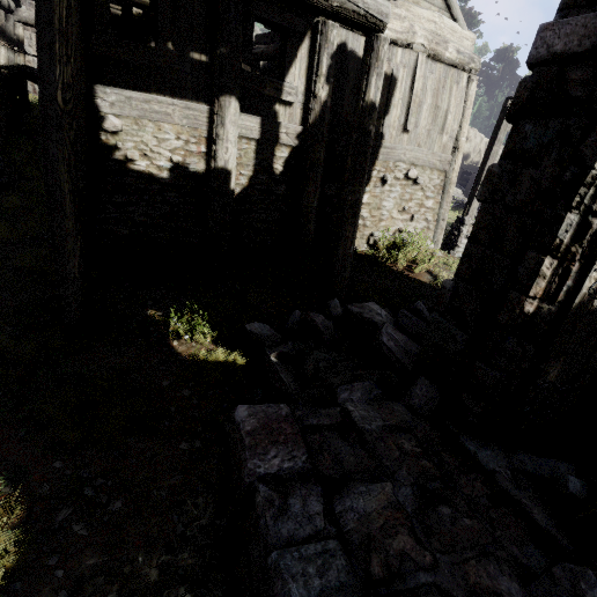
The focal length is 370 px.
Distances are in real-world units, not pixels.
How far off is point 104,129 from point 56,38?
2439 millimetres

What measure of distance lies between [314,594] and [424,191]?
1066cm

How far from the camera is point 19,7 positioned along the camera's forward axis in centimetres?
1765

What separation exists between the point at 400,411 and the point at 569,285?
6.81ft

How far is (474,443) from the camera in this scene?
3.59 m

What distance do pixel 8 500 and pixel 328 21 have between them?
9122 mm

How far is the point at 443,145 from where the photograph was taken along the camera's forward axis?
10.5 metres

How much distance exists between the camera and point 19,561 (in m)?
2.96

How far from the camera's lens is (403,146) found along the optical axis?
9.85 metres

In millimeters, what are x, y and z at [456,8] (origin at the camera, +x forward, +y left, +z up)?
(9101, -3847, 6986)

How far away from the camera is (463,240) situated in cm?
1207

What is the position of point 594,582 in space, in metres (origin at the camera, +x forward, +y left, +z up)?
(2.17, -1.91, -1.84)

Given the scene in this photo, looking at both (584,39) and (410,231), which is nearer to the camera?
(584,39)

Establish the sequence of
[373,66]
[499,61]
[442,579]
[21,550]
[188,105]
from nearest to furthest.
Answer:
[442,579]
[21,550]
[373,66]
[188,105]
[499,61]

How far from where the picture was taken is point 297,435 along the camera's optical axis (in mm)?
3306

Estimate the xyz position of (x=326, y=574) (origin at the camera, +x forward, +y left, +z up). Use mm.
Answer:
(2141, -173, -1669)

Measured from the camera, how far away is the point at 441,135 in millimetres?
10318

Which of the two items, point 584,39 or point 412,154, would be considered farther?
point 412,154

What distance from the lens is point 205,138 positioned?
7.67 metres

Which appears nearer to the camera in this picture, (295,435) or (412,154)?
(295,435)

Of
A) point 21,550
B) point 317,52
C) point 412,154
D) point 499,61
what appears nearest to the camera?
point 21,550

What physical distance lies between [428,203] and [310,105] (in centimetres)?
479

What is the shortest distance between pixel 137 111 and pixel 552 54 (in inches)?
255
